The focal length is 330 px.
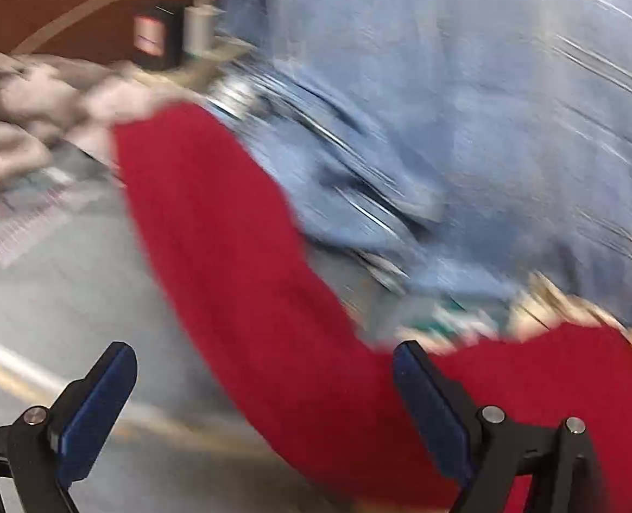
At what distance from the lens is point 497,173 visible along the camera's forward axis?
27.1 cm

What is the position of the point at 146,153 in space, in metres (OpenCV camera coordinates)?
(-0.106, -0.066, 0.185)

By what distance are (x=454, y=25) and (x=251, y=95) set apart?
0.209m

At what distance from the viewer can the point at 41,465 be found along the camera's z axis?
4.1 centimetres

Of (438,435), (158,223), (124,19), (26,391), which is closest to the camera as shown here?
(438,435)

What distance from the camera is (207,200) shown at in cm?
18.9

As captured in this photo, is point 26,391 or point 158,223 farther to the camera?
point 158,223

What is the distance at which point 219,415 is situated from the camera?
147 mm

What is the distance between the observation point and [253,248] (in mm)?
190

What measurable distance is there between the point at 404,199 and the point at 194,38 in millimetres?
271

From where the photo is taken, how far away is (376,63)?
0.274 m

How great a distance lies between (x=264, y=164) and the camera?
231mm

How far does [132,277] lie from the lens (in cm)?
15.4

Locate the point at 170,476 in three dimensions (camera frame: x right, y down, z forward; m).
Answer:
(-0.063, 0.104, 0.120)

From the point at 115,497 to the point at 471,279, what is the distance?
344 millimetres

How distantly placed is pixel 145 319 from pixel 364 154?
0.206m

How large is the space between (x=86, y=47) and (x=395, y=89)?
1.048 feet

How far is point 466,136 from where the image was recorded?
274 mm

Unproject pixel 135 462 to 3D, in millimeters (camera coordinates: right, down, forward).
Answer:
(-78, 96, 114)

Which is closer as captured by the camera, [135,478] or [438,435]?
[438,435]

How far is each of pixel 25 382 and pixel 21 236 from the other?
0.273ft

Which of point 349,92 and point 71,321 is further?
point 349,92

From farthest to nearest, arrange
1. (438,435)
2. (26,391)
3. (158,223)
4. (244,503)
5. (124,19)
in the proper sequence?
1. (124,19)
2. (158,223)
3. (244,503)
4. (26,391)
5. (438,435)
